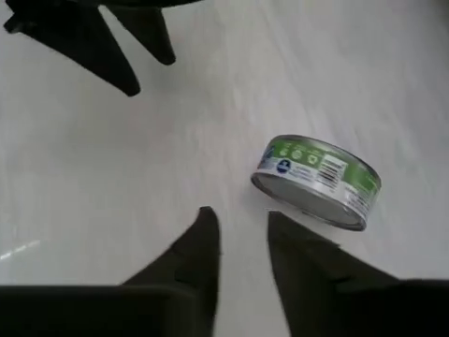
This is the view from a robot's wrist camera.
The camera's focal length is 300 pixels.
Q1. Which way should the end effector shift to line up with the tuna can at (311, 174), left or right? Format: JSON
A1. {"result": "right"}

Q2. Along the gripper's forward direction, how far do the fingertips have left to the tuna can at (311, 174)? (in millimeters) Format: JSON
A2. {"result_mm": 75}

